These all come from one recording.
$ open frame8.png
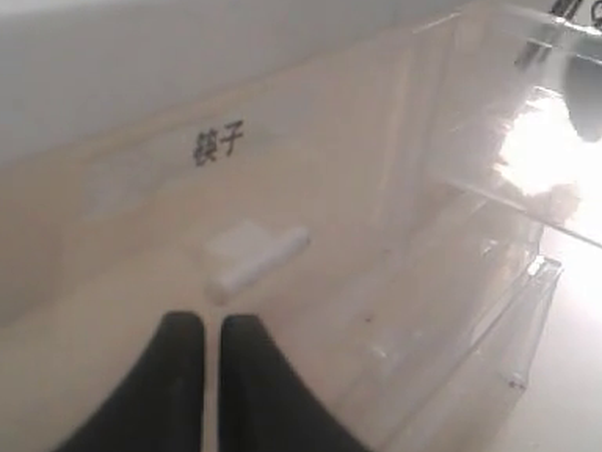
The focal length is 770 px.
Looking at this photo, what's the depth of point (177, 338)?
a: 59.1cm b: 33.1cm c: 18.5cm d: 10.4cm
d: 10.4cm
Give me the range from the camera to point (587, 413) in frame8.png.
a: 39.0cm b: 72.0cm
a: 39.0cm
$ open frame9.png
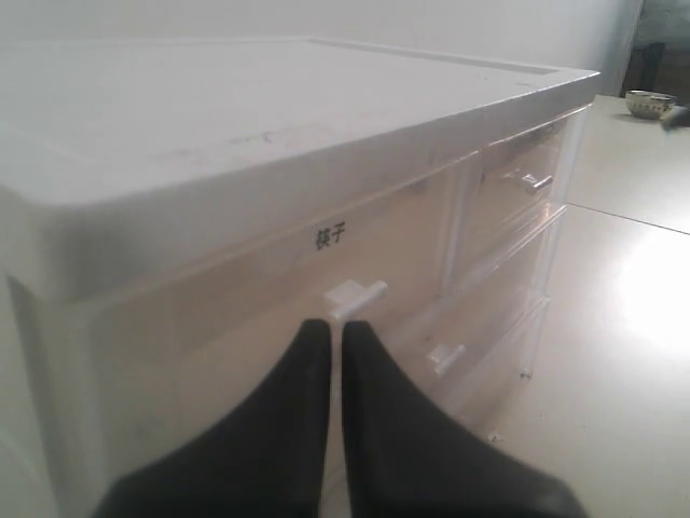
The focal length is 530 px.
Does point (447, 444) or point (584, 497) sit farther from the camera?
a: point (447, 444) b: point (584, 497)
b: point (584, 497)
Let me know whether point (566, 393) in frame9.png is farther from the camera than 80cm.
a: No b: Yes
a: No
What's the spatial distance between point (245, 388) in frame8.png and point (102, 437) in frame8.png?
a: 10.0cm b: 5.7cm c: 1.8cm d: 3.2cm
c: 1.8cm
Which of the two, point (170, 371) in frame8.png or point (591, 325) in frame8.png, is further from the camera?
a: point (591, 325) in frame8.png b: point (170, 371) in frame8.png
a: point (591, 325) in frame8.png
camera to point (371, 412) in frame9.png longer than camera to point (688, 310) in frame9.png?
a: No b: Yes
a: No
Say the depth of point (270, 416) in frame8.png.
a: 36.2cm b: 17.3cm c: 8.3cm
c: 8.3cm
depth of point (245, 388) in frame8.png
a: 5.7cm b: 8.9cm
b: 8.9cm
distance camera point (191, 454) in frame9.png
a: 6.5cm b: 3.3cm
a: 6.5cm
